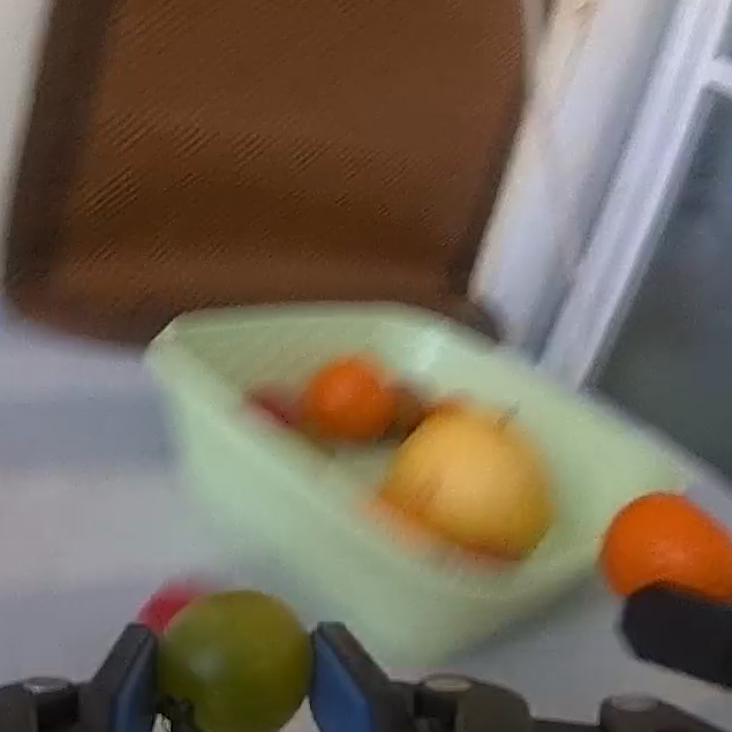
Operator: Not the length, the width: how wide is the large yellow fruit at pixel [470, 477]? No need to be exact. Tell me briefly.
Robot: Maybe 6 cm.
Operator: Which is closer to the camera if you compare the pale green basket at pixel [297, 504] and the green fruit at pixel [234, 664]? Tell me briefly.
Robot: Going with the green fruit.
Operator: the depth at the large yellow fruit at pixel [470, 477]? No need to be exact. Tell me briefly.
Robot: The large yellow fruit at pixel [470, 477] sits about 29 cm away.
